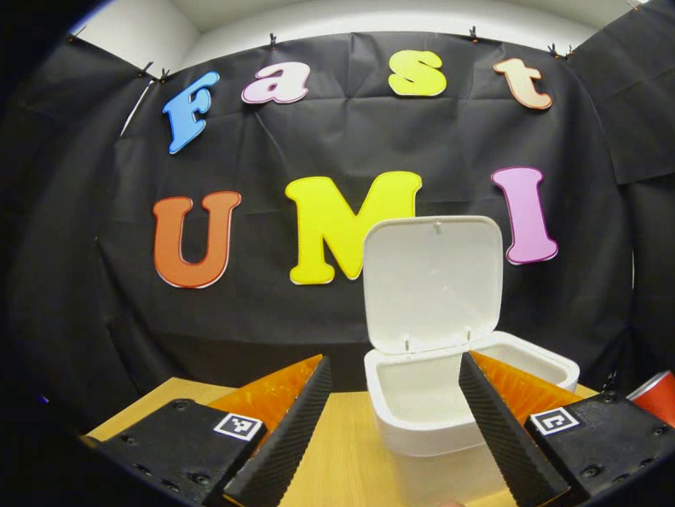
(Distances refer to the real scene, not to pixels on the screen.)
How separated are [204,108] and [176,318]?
27.95 inches

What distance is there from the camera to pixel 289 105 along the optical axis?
0.674 m

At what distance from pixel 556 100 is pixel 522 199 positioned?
524mm

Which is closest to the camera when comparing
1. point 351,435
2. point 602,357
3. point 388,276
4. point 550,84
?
point 388,276

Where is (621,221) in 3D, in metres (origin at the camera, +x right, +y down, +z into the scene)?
(0.818, -0.103, 0.464)

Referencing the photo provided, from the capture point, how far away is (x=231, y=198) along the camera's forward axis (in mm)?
664

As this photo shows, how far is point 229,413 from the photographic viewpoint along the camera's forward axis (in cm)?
7.7

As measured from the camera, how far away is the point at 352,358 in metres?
0.583

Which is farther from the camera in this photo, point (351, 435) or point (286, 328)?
point (286, 328)

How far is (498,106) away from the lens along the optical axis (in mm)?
601

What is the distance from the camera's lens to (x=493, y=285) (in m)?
0.306

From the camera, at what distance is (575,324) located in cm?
53.3

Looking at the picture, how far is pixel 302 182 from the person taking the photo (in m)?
0.650

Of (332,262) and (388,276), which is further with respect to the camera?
(332,262)

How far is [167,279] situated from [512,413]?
2.567 ft

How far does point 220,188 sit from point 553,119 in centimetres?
103.6

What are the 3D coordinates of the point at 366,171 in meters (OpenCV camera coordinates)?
(0.064, -0.228, 0.636)
